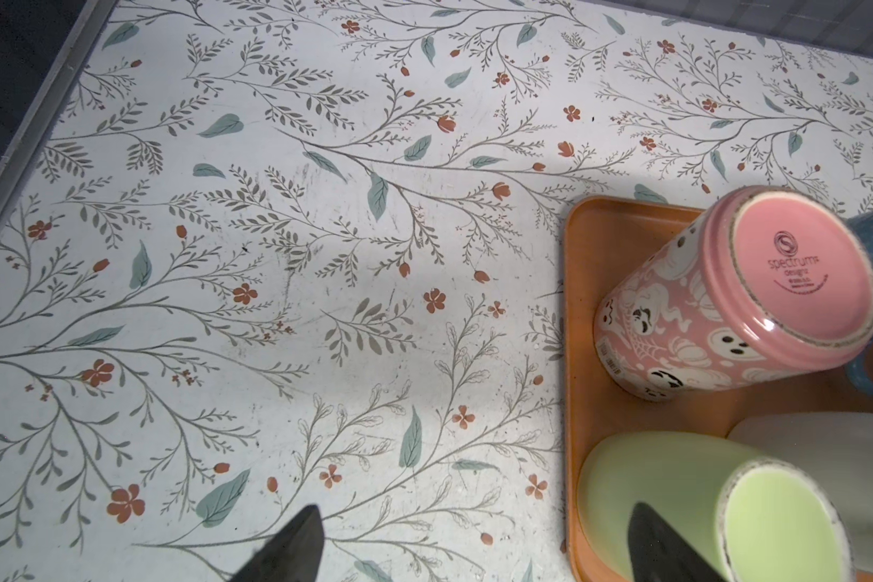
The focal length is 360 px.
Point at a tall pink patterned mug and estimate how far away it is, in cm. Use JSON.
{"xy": [753, 303], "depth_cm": 15.0}
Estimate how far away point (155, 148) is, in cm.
26.5
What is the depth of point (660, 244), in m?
0.295
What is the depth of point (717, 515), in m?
0.138
